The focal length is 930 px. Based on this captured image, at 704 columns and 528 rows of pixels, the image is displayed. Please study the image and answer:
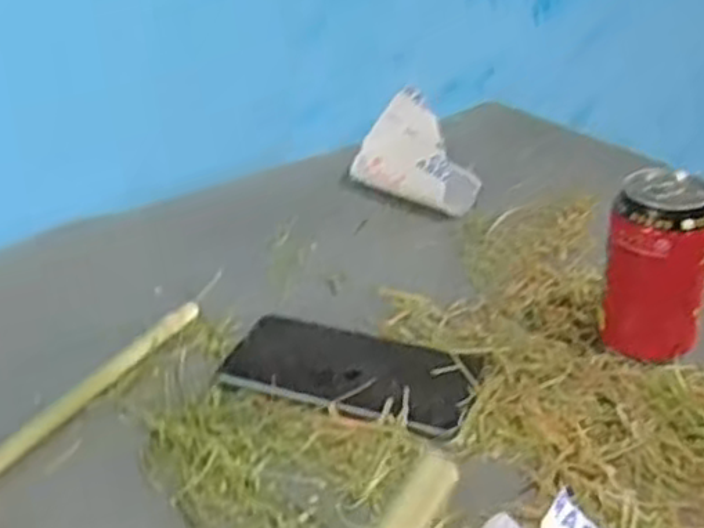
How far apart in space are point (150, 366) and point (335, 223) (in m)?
0.22

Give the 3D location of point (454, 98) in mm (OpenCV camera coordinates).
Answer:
(166, -269, 1501)

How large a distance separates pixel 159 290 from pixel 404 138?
0.25m

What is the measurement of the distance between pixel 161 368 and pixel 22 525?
0.14m

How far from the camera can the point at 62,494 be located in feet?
1.69

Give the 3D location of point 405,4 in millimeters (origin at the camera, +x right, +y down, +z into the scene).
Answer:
(82, -393, 1401)

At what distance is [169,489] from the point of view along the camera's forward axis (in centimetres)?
51.5

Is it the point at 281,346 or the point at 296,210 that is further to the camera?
the point at 296,210

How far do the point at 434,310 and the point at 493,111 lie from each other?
345mm

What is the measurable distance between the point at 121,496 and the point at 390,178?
384 millimetres

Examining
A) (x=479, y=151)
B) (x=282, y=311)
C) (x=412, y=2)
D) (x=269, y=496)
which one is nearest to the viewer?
(x=269, y=496)

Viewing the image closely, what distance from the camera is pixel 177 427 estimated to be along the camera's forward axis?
1.814ft

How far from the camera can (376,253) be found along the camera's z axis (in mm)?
733

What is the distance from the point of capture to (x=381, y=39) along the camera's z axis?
55.20 inches

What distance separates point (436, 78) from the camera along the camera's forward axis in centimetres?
146.9

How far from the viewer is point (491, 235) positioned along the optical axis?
0.75 meters

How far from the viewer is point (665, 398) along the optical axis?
0.56 m

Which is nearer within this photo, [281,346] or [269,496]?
[269,496]

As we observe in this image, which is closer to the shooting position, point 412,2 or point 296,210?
point 296,210

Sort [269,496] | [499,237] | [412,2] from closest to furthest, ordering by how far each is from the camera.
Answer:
[269,496], [499,237], [412,2]

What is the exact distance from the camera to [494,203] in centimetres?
78.3

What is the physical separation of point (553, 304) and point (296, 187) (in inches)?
11.07

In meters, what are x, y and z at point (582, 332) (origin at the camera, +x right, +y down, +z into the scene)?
(0.155, 0.046, 0.620)
